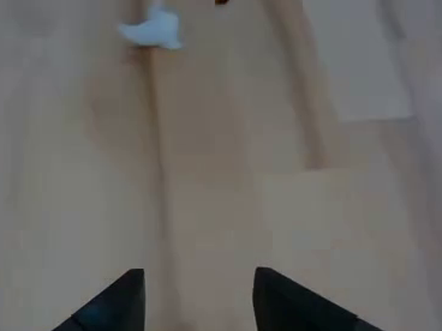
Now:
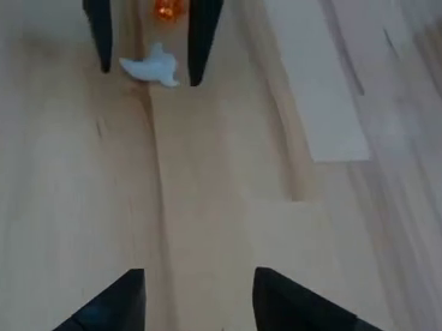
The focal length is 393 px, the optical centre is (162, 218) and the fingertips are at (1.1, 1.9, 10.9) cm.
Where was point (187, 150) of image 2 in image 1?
[194, 119]
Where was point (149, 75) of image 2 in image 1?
[149, 39]
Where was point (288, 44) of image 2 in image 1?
out of view
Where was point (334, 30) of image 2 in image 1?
out of view
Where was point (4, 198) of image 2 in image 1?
out of view
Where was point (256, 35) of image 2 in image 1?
out of view
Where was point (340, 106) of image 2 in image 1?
[374, 55]
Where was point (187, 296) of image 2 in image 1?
[194, 286]
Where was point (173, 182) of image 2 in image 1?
[178, 158]
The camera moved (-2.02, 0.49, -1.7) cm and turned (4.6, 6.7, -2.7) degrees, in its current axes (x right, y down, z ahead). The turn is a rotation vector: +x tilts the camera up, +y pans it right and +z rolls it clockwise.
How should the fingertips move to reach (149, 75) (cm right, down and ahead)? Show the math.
Same point in image 1: (149, 39)
Lens distortion: small
With the camera's turn undone = (149, 39) rotated by (-4.6, -6.7, 2.7) degrees = (111, 73)
Disparity in x = 111 − 149 = -38 px
Pixels from centre = 111 − 162 = -51 px
Depth = (focal length × move right − pixels from centre × move ahead) ÷ disparity = (393 × (-2.02) − (-51) × (-1.7)) ÷ (-38) = (-793.86 − 86.7) ÷ (-38) = -880.56 ÷ (-38) = 23.2 cm
Right of the camera = (x − centre x) × depth ÷ focal length = (149 − 162) × 23.2 ÷ 393 = -0.8 cm
Down from the camera = (y − centre y) × depth ÷ focal length = (75 − 218) × 23.2 ÷ 393 = -8.4 cm
Offset = (right, down, depth) − fingertips = (-0.8, -8.4, 23.2) − (1.1, 1.9, 10.9) = (-1.9, -10.3, 12.3) cm
Between the fingers? no
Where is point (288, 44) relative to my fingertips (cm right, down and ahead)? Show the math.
Same point in image 1: out of view, so can't triangulate
Depth ≈ 26.8 cm
Right of the camera = (x − centre x) × depth ÷ focal length = (288 − 162) × 26.8 ÷ 393 = 8.6 cm
Down from the camera = (y − centre y) × depth ÷ focal length = (44 − 218) × 26.8 ÷ 393 = -11.9 cm
Offset = (right, down, depth) − fingertips = (8.6, -11.9, 26.8) − (1.1, 1.9, 10.9) = (7.5, -13.8, 15.9) cm
Between the fingers? no
